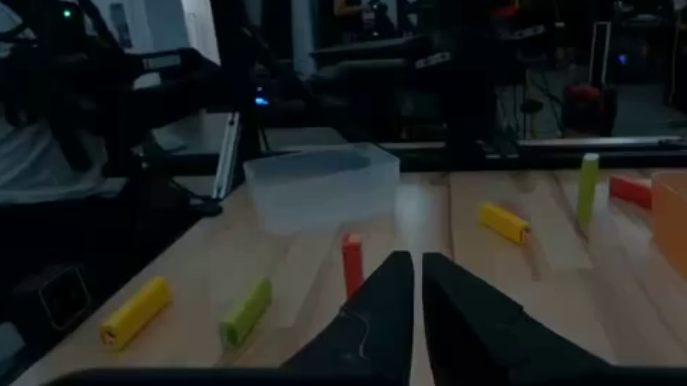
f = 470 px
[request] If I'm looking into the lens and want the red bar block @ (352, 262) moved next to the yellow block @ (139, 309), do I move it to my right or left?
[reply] right
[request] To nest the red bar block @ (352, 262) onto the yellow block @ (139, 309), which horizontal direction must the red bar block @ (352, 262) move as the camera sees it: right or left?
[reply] left
